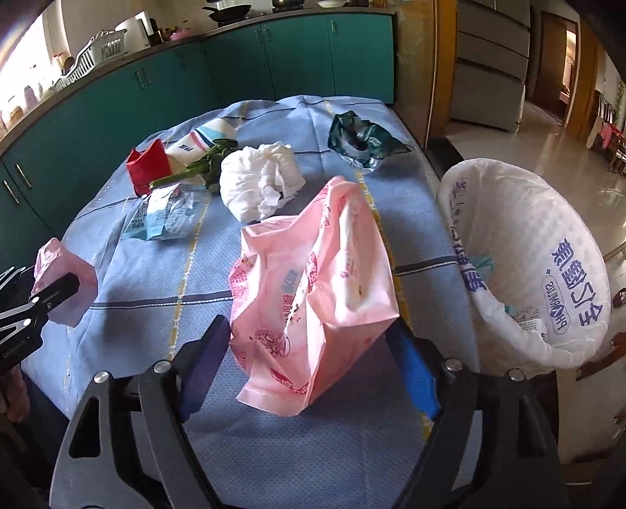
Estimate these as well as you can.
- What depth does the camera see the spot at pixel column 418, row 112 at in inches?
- Measured from the camera, the spot at pixel column 418, row 112 is 42.6in away.
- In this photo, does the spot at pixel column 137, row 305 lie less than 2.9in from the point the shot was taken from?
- No
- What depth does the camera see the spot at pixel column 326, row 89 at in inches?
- The spot at pixel column 326, row 89 has a depth from the camera of 54.5in.
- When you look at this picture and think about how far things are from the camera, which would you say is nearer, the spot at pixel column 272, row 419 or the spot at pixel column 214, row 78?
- In this photo, of the spot at pixel column 272, row 419 and the spot at pixel column 214, row 78, the one closer to the camera is the spot at pixel column 272, row 419.
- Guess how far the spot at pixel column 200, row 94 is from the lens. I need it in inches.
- The distance from the camera to the spot at pixel column 200, row 94 is 46.0in.
